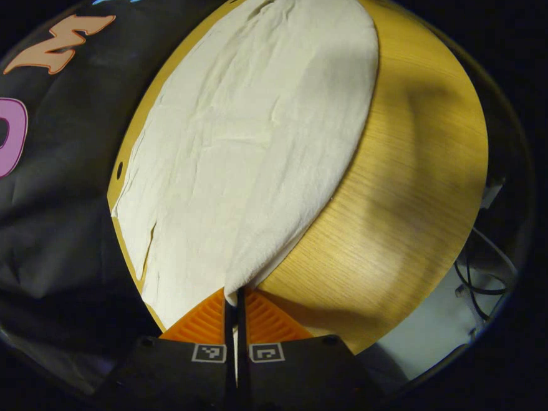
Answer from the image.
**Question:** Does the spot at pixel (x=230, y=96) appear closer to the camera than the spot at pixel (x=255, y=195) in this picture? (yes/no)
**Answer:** no

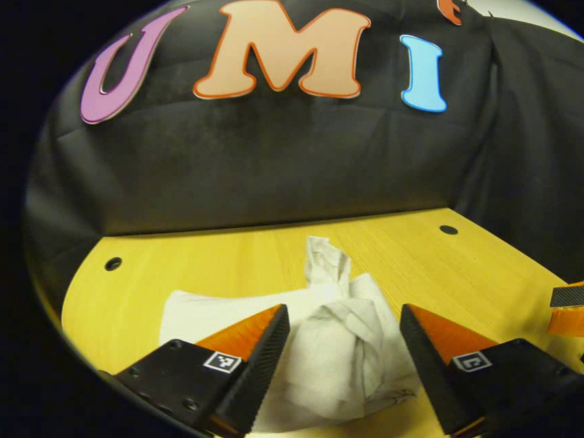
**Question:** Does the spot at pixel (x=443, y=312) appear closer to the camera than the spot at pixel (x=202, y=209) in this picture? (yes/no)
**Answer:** yes

